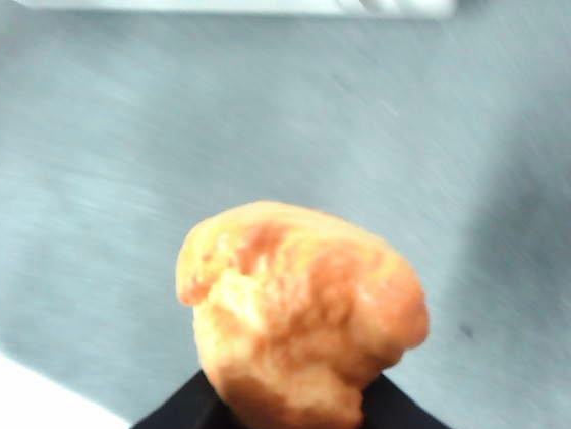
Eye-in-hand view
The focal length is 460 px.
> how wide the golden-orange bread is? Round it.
About 2 in
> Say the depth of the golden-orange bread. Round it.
About 3 in
